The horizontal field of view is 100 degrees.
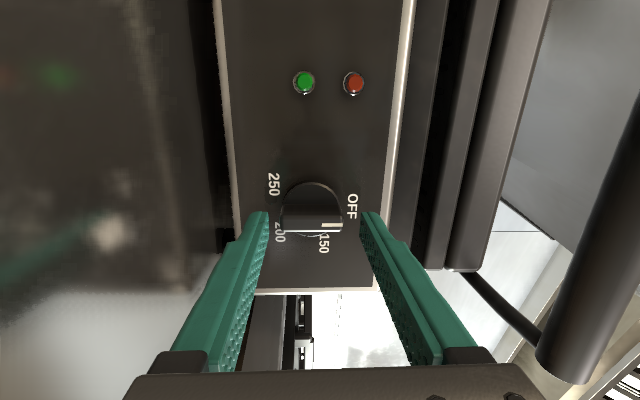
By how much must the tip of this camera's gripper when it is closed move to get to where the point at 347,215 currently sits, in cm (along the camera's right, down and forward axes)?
(2.3, -0.4, 2.8)

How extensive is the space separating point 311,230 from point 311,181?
3.3 centimetres

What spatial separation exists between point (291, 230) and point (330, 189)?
0.04 m

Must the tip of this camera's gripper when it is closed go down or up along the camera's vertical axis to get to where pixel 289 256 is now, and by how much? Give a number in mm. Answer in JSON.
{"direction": "down", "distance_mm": 28}

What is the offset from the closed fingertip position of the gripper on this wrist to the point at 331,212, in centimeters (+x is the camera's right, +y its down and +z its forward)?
(1.0, -0.7, -0.1)

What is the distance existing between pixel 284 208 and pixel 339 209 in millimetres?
35

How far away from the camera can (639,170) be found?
11.9cm

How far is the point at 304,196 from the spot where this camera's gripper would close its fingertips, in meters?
0.02

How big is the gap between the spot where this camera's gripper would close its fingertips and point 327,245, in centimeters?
4.2

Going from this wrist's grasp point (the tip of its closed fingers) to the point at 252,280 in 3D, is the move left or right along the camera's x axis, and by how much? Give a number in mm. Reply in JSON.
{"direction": "left", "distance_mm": 25}

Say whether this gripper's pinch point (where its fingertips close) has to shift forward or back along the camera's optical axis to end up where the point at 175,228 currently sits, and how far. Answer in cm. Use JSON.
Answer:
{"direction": "back", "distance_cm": 1.9}

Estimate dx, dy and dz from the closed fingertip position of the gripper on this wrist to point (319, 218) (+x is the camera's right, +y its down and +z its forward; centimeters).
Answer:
(0.3, -0.4, -0.5)

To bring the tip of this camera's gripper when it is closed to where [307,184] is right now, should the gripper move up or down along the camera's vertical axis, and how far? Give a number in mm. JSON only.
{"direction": "up", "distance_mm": 25}

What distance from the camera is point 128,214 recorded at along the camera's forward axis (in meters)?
0.11

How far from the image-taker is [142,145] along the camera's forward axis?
4.66 inches

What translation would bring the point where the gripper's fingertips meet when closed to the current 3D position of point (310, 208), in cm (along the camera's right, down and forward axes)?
(-0.3, -0.9, 0.4)

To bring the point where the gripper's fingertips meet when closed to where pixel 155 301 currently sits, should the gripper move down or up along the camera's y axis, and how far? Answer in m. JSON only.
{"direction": "down", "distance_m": 0.033}

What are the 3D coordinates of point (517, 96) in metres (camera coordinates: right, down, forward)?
(0.134, -0.070, 0.185)

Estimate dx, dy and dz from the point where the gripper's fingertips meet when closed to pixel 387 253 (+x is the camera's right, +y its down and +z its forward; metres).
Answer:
(0.033, 0.009, -0.046)

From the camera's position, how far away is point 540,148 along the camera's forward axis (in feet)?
1.84
